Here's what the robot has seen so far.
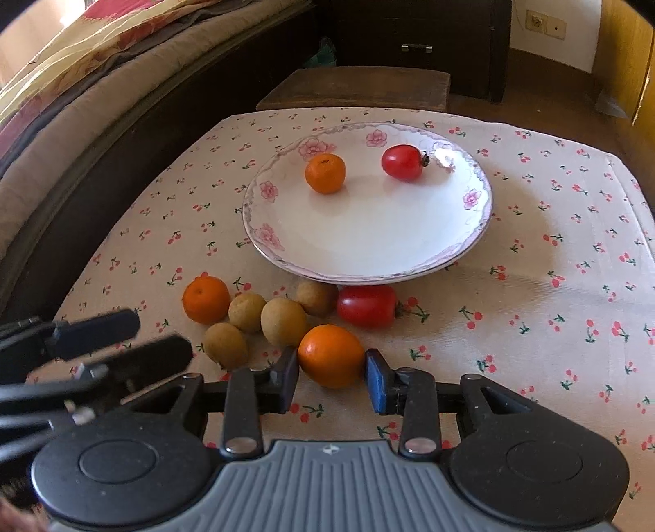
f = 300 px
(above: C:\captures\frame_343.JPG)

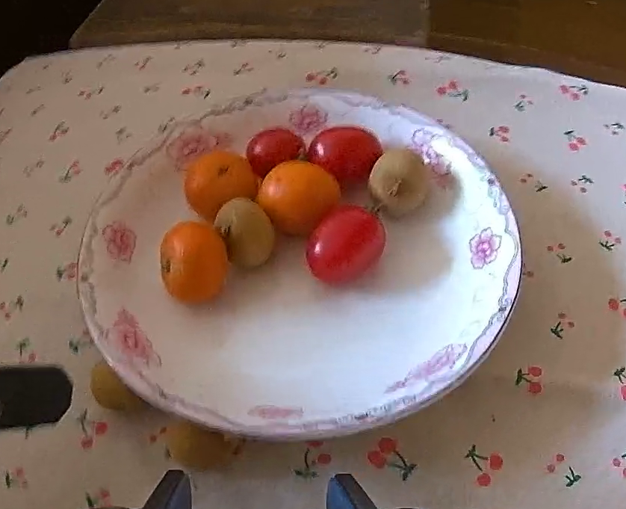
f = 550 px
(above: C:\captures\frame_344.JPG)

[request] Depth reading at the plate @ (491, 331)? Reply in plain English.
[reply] Maybe 19.2 centimetres.
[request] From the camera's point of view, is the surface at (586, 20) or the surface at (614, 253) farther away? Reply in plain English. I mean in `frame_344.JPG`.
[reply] The surface at (586, 20).
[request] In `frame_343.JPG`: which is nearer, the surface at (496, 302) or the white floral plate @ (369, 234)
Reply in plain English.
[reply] Going with the surface at (496, 302).
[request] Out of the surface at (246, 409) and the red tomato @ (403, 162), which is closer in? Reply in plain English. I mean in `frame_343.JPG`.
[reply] The surface at (246, 409) is the nearer one.
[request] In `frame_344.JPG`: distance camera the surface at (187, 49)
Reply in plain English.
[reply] Close to 37.8 centimetres.
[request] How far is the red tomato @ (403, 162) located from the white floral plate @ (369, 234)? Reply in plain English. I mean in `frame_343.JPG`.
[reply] My estimate is 7.0 centimetres.
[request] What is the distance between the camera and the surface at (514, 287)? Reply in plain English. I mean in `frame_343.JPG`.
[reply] Around 18.0 centimetres.
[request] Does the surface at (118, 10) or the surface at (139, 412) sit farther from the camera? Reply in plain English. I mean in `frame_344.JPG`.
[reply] The surface at (118, 10), I'd say.
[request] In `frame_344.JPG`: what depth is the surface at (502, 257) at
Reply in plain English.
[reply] It's 21.7 centimetres away.
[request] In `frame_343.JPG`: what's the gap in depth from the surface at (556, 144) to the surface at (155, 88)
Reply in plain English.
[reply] It's 7.4 centimetres farther away.
